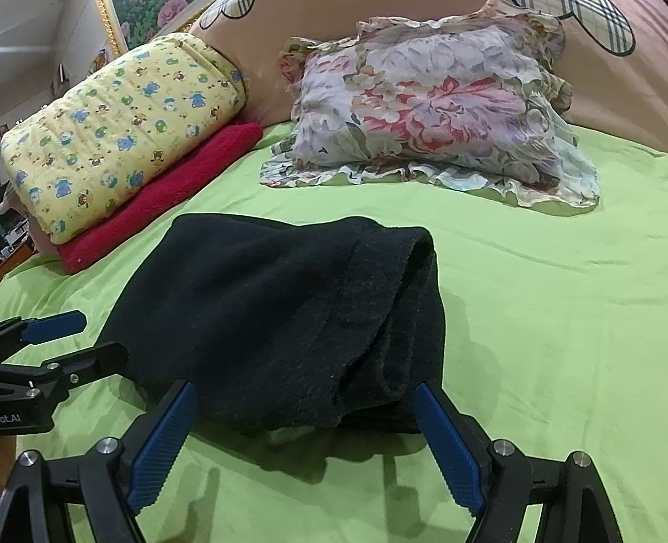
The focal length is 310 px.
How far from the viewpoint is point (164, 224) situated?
432 millimetres

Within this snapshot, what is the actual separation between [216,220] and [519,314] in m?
0.23

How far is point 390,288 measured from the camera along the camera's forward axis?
13.8 centimetres

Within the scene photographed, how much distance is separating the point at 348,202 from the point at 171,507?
32.5 centimetres

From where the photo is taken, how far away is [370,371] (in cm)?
12.4

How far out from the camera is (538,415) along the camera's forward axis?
13.3cm

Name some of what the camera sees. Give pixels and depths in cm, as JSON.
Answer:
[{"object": "pants", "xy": [283, 319], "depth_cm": 15.5}]

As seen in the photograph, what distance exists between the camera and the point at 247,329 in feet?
0.52

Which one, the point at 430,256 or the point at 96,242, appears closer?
the point at 430,256

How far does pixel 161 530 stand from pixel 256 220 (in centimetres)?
22.7

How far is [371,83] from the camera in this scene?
35.1 cm

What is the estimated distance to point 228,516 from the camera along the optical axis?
4.92 inches

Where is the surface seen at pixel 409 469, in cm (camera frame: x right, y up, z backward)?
(4.2, -10.2, -13.5)

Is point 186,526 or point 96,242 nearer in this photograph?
point 186,526

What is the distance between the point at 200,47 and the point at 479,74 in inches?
22.66

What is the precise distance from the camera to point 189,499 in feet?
0.43

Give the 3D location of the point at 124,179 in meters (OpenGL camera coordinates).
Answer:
(-0.357, 0.169, -0.432)

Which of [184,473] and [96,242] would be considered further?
[96,242]
